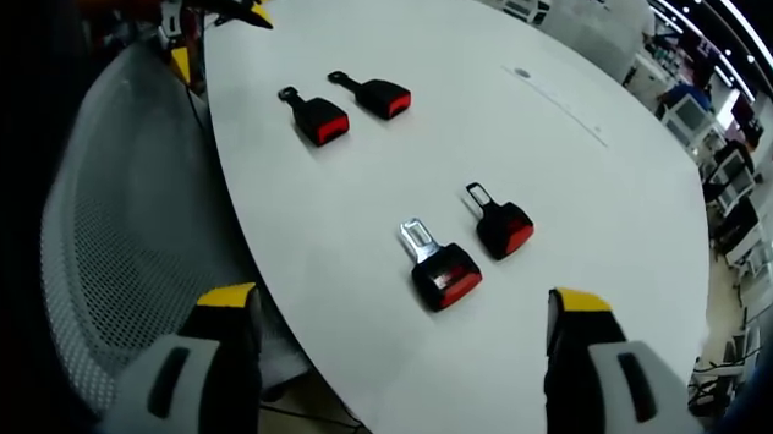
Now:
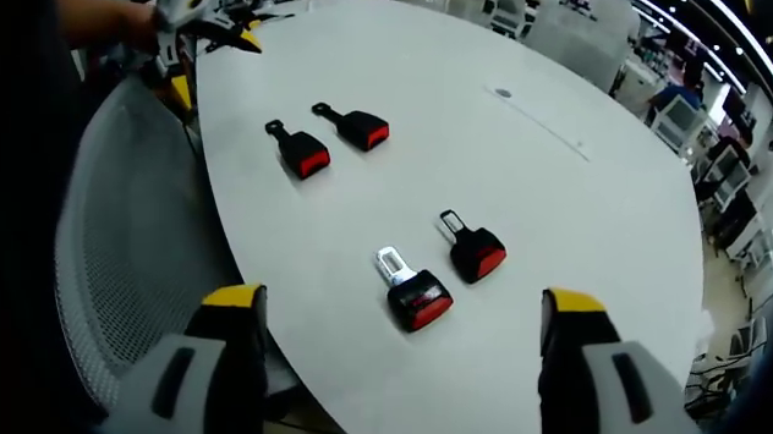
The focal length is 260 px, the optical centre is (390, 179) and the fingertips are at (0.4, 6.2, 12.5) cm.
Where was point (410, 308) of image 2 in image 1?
[438, 284]
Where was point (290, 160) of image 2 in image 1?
[305, 127]
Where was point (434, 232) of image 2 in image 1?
[460, 205]
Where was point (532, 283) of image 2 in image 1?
[555, 263]
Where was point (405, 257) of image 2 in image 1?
[431, 230]
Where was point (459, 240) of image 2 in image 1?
[486, 214]
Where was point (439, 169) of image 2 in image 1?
[462, 141]
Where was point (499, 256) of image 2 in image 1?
[527, 232]
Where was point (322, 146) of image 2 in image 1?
[341, 111]
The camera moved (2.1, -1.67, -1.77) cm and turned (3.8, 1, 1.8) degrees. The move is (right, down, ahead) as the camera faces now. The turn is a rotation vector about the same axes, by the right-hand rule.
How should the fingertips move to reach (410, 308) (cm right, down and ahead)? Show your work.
In image 1: (438, 284)
Lens distortion: too large to triangulate
Depth ≈ 20.7 cm
Right of the camera ≈ 1.7 cm
Down from the camera ≈ 11.3 cm
From the fingertips = (right, down, depth) − fingertips = (1.7, 11.3, 20.7) − (0.4, 6.2, 12.5) = (1.3, 5.1, 8.2) cm
Would the fingertips close on that exact spot? no
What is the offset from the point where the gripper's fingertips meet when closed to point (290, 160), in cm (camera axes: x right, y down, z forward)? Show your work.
In image 1: (305, 127)
Lens distortion: too large to triangulate
Depth ≈ 32.4 cm
Right of the camera ≈ -13.2 cm
Down from the camera ≈ -2.5 cm
From the fingertips = (right, down, depth) − fingertips = (-13.2, -2.5, 32.4) − (0.4, 6.2, 12.5) = (-13.6, -8.7, 19.9) cm
Would the fingertips close on that exact spot? no
